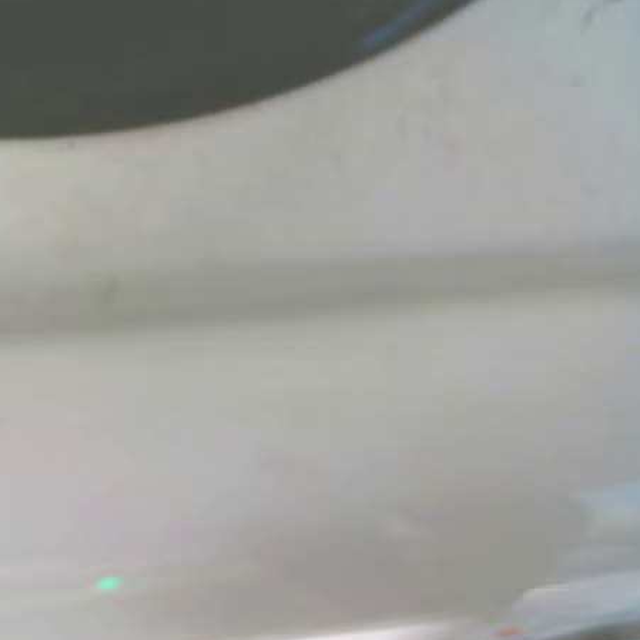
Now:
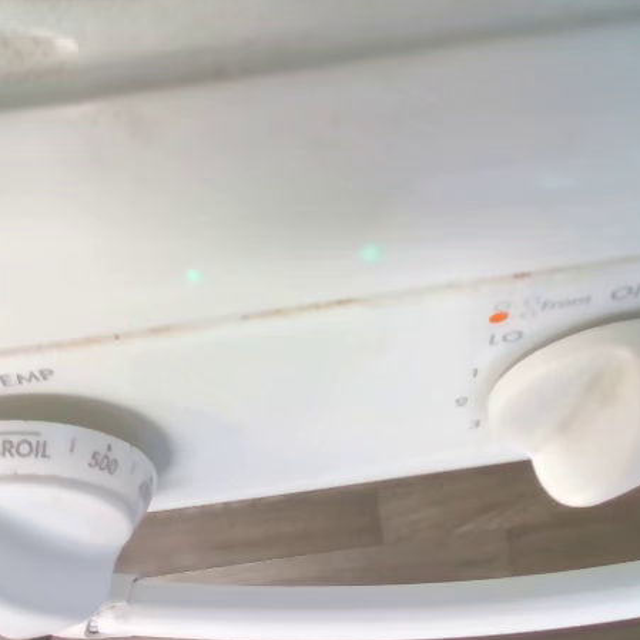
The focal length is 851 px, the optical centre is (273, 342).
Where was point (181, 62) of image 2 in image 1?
[33, 280]
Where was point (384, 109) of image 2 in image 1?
[371, 415]
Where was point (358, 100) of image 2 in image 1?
[329, 399]
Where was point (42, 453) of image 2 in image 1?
out of view
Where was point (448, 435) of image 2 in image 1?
out of view
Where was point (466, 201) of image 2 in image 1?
[489, 553]
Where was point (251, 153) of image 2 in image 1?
[139, 481]
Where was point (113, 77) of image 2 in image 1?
out of view
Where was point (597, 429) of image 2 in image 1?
out of view
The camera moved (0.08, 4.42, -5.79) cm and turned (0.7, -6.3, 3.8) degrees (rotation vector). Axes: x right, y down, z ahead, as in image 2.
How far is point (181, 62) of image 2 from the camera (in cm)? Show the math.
In image 1: (33, 280)
Lens distortion: small
Corrected for the turn = (33, 280) rotated by (-0.7, 6.3, -3.8) degrees = (128, 304)
Shift in y = 304 - 62 = 242 px
Pixels from centre = 304 - 342 = -38 px
Depth = (focal length · move down - pixels from centre · move ahead) / shift = (851 · 4.42 - (-38) · (-5.79)) / 242 = (3761.42 - 220.02) / 242 = 3541.4 / 242 = 14.6 cm
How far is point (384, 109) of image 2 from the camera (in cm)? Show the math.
In image 1: (371, 415)
Lens distortion: small
Corrected for the turn = (371, 415) rotated by (-0.7, 6.3, -3.8) degrees = (473, 417)
Shift in y = 417 - 109 = 308 px
Pixels from centre = 417 - 342 = 75 px
Depth = (focal length · move down - pixels from centre · move ahead) / shift = (851 · 4.42 - 75 · (-5.79)) / 308 = (3761.42 - (-434.25)) / 308 = 4195.67 / 308 = 13.6 cm
